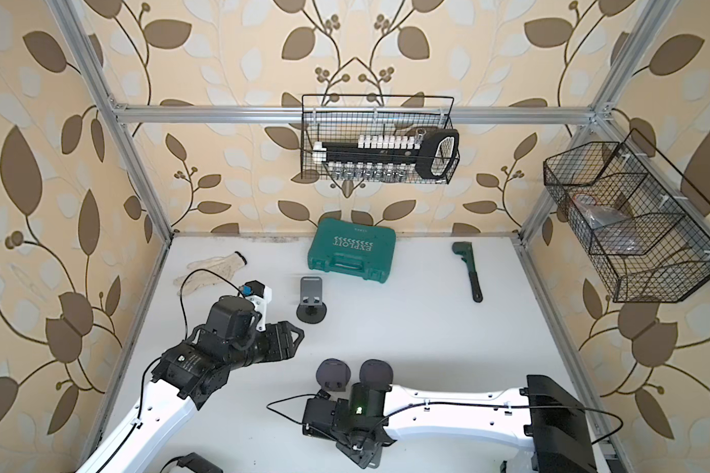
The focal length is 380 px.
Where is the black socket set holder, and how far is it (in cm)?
(384, 157), 86.0 cm
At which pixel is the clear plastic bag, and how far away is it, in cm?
(613, 232), 71.5 cm
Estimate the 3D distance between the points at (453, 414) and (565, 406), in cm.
13.2
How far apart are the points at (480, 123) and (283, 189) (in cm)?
56.2
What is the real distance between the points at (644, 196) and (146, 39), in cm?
109.9
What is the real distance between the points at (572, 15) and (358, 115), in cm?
47.9
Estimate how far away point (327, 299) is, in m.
1.098
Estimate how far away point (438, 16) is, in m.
0.781
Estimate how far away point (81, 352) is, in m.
0.853
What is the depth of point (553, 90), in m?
0.899
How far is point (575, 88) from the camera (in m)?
0.896
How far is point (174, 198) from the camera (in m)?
1.156
